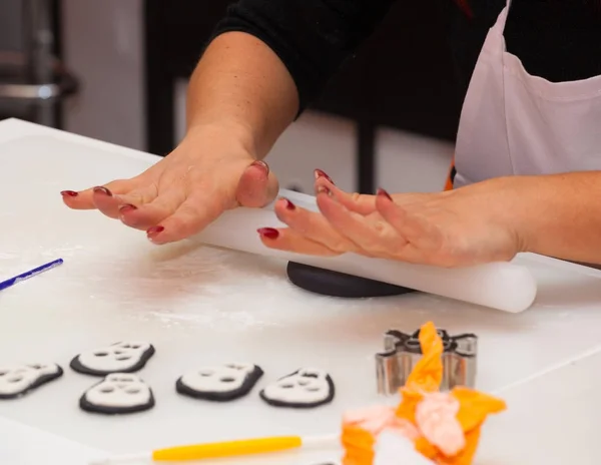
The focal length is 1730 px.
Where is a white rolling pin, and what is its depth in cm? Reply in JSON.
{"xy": [386, 271], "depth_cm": 117.0}
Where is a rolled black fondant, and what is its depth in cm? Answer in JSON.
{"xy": [340, 283], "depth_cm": 118.6}
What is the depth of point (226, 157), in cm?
129.2
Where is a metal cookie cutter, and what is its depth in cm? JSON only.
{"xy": [412, 354], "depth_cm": 103.0}
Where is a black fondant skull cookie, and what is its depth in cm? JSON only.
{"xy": [219, 382], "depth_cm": 105.1}
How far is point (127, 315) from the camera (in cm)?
115.3
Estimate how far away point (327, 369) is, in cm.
108.4
